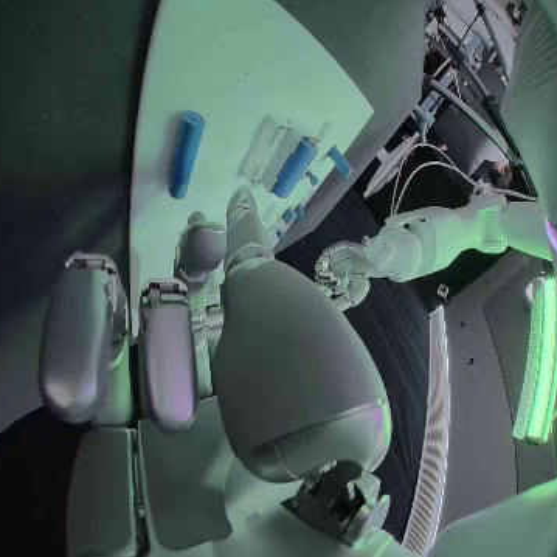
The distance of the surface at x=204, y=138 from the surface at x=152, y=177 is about four centimetres.
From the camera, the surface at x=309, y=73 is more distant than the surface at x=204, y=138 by two centimetres.
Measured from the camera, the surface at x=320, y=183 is forty-two centimetres away.
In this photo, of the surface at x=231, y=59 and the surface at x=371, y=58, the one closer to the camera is the surface at x=231, y=59.
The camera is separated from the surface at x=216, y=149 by fourteen centimetres.
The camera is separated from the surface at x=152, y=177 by twelve centimetres.
